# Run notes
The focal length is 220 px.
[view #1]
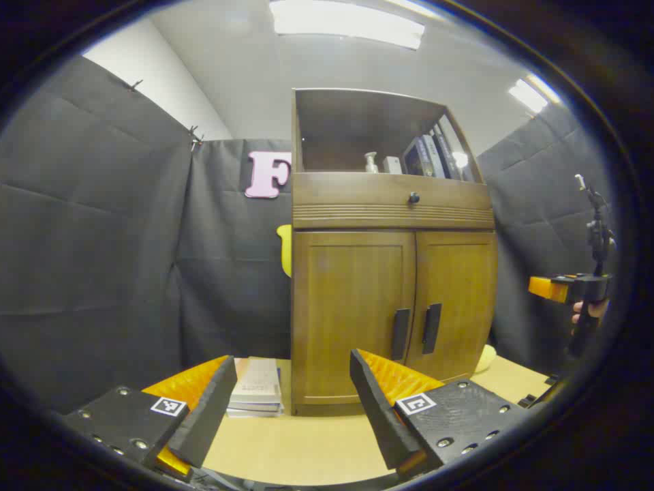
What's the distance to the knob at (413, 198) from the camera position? roughly 20.2 in
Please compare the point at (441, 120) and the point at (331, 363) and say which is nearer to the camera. the point at (331, 363)
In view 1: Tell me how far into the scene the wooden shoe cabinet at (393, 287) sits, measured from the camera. roughly 19.9 in
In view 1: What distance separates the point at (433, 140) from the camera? roughly 27.6 in
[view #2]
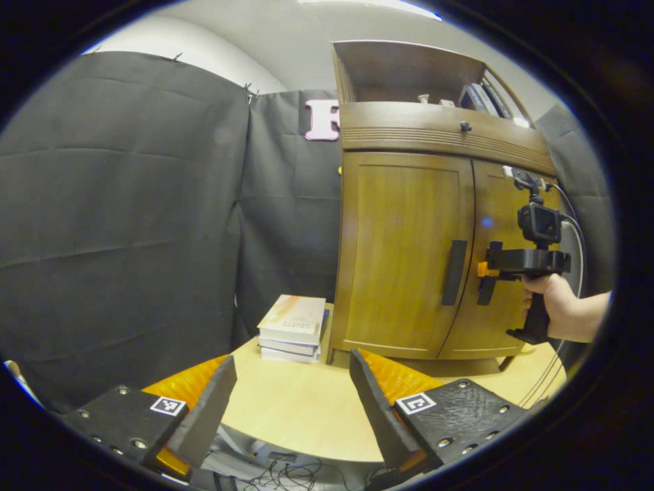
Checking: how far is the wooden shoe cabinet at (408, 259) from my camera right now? roughly 18.2 in
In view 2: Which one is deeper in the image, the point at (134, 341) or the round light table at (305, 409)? the point at (134, 341)
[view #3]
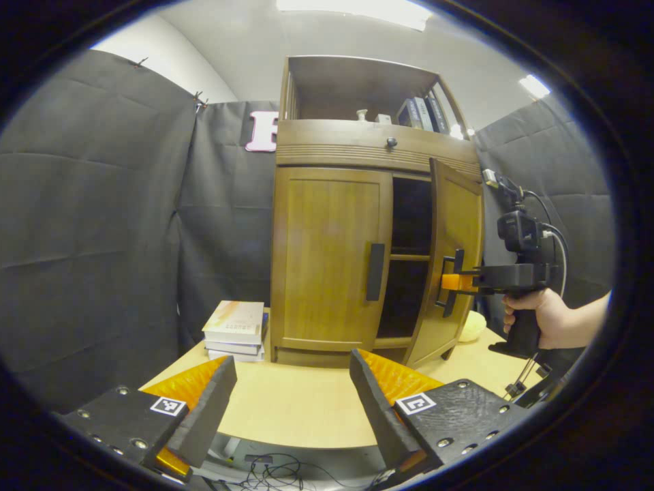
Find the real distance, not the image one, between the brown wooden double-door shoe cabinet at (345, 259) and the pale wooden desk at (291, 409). roughly 18.4 in
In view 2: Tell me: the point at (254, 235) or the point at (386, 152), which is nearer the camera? the point at (386, 152)
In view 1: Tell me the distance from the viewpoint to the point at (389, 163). roughly 30.9 in
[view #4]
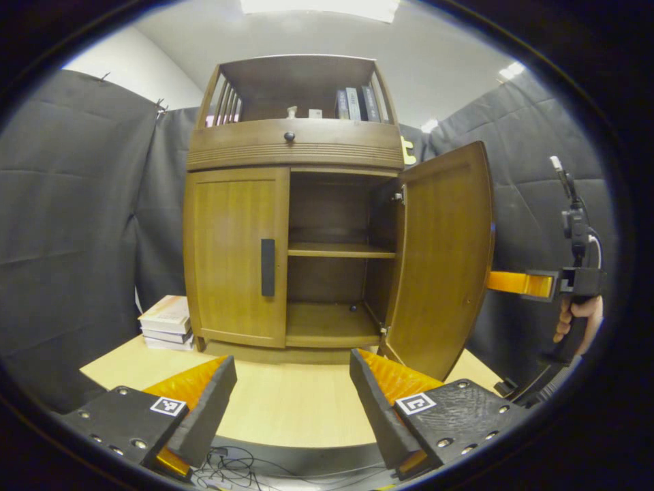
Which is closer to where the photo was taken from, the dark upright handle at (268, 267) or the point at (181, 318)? the dark upright handle at (268, 267)
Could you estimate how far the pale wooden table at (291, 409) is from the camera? roughly 15.3 in
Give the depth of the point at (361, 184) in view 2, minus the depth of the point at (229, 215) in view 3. -22.3 in
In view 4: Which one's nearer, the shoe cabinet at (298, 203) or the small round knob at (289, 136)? the small round knob
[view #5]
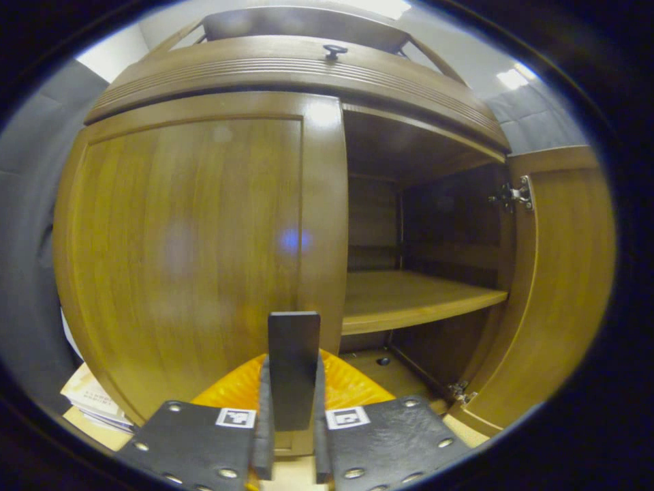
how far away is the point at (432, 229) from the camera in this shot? roughly 18.4 in
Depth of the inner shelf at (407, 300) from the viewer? roughly 10.2 in
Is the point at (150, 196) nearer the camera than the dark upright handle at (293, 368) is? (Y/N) N
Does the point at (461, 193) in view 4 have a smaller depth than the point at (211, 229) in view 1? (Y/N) Y
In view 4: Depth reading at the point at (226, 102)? roughly 25.2 in
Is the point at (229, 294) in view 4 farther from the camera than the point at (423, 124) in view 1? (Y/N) N
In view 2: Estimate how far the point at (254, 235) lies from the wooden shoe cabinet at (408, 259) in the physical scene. roughly 31.8 in
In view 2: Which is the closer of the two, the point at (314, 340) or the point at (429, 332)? the point at (429, 332)
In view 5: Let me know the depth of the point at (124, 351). roughly 4.5 in
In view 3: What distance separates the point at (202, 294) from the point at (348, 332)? roughly 32.4 in
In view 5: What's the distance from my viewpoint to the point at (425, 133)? roughly 8.5 in
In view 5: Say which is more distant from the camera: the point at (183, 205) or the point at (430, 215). the point at (430, 215)
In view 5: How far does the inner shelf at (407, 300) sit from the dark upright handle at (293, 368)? roughly 7.8 in
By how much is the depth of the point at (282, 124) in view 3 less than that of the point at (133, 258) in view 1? 3.0 in
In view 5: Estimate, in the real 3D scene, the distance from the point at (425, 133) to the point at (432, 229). roughly 11.8 in
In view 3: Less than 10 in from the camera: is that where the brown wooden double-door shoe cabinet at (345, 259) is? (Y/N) N
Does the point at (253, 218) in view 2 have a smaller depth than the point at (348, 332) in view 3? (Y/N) N
